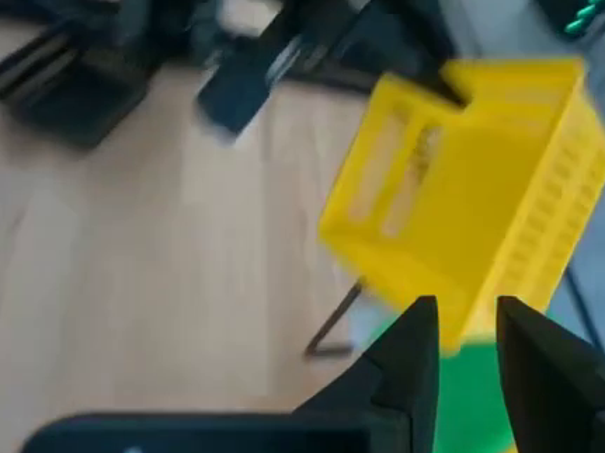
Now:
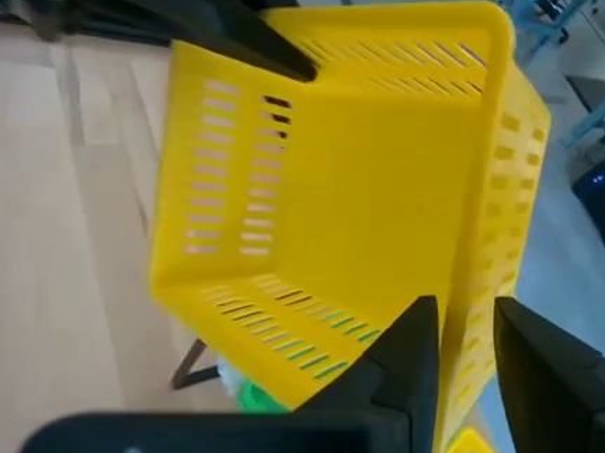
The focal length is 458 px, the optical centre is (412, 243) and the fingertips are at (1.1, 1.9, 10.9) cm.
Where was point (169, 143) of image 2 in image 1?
[354, 148]
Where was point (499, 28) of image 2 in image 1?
[572, 74]
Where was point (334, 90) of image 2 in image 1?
[470, 123]
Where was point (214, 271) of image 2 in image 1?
[363, 235]
